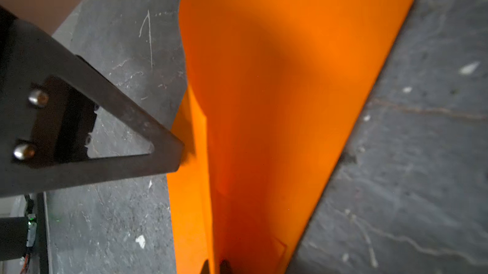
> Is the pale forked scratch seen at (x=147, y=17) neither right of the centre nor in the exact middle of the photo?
yes
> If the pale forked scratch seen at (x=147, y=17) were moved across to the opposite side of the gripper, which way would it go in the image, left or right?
right
